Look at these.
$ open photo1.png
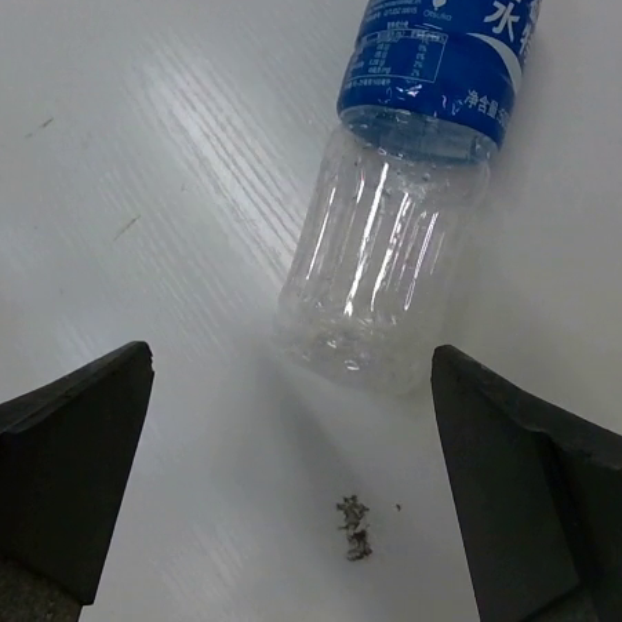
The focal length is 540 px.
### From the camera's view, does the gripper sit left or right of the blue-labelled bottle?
left

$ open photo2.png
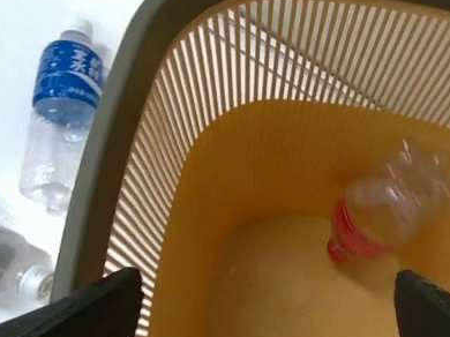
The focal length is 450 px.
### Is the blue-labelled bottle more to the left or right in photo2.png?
left

